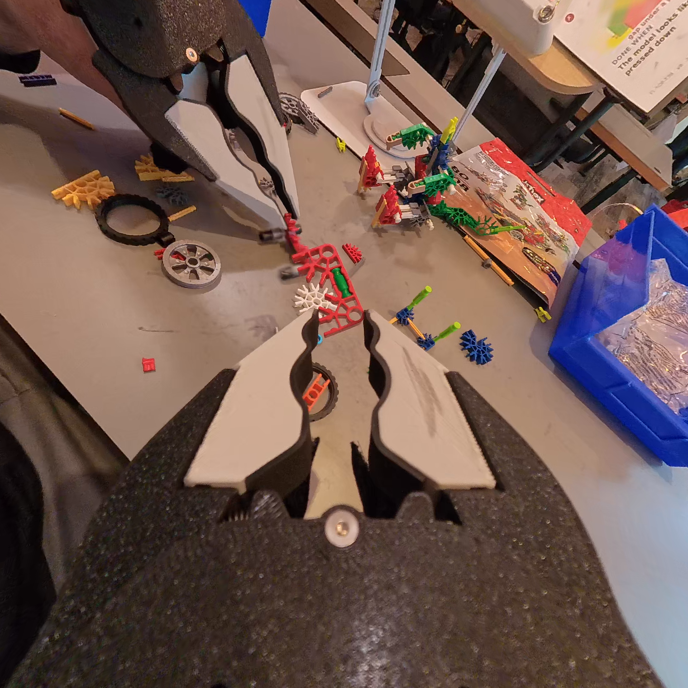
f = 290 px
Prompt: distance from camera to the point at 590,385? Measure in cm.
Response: Maybe 32.4 cm.

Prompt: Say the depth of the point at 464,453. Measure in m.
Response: Somewhere near 0.069 m.

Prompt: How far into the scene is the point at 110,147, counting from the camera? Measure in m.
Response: Its depth is about 0.239 m.

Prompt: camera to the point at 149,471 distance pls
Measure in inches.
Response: About 2.5 in from the camera.

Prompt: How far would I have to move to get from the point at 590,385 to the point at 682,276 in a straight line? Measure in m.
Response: The distance is about 0.278 m.

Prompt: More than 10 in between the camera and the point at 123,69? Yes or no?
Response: No

